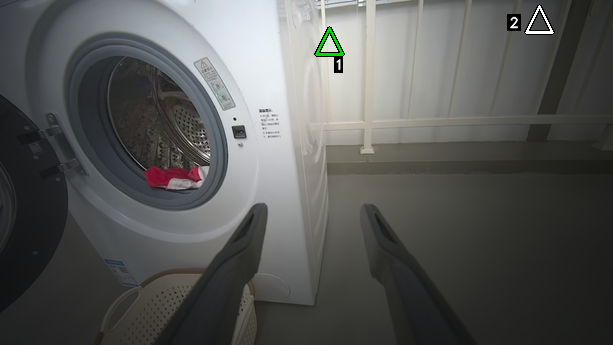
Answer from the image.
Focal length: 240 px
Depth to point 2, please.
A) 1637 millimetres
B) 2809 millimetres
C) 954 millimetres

C) 954 millimetres

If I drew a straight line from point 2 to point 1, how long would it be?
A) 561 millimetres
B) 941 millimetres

B) 941 millimetres

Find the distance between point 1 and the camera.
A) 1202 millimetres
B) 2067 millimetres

A) 1202 millimetres

